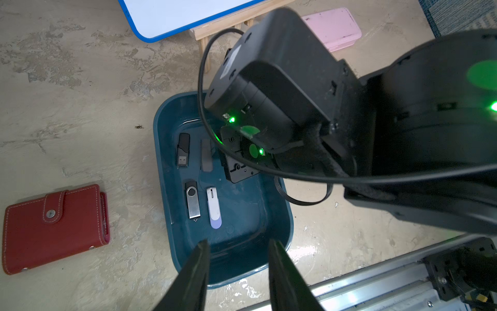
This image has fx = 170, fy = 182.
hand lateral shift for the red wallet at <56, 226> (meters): left 0.237
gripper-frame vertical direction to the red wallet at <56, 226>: down
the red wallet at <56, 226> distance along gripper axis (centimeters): 9.5
